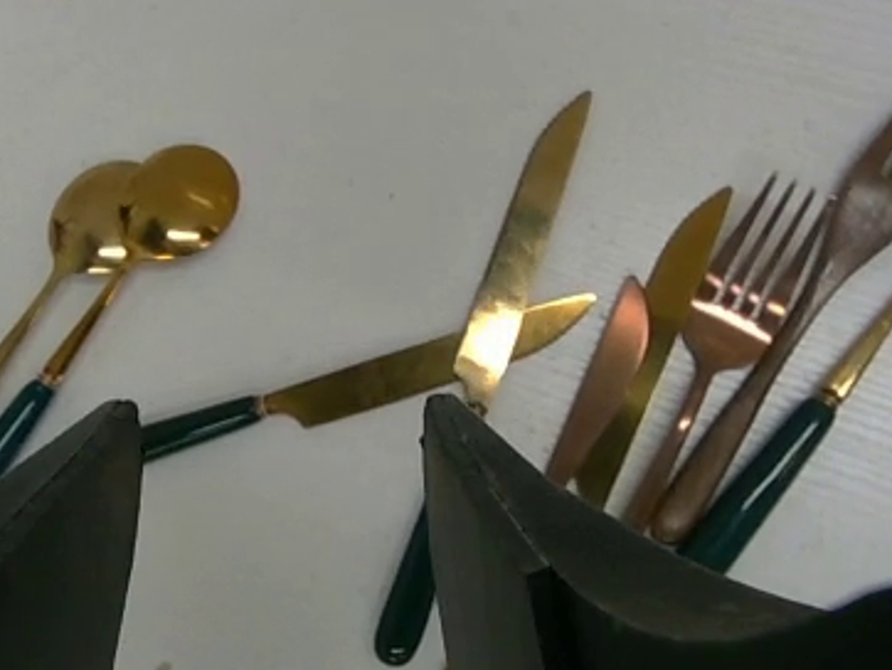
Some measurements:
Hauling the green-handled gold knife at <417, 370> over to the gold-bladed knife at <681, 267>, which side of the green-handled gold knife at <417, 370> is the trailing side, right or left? Left.
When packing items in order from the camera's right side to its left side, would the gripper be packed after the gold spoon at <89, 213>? No.
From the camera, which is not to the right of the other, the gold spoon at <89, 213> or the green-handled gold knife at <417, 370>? The gold spoon.
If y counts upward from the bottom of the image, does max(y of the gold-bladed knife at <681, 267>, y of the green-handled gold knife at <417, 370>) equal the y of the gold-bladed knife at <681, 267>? Yes.
